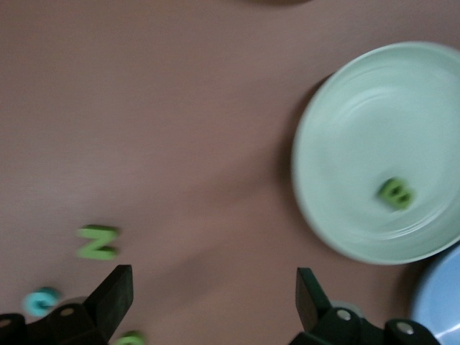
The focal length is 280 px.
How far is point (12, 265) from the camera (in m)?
0.266
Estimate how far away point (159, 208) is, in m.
0.267
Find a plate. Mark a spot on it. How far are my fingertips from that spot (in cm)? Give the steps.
Where the fingertips would meet: at (214, 281), depth ≈ 16.4 cm
Plate: at (338, 116), depth ≈ 25.7 cm
Ahead = object depth − fingertip depth = 25.7 − 16.4 = 9.3 cm
Right of the fingertips ≈ 10.9 cm
Down from the fingertips ≈ -11.8 cm
Straight-line distance = √(ahead² + right² + down²) = √(9.3² + 10.9² + (-11.8)²) = 18.6 cm
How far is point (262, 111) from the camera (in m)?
0.260
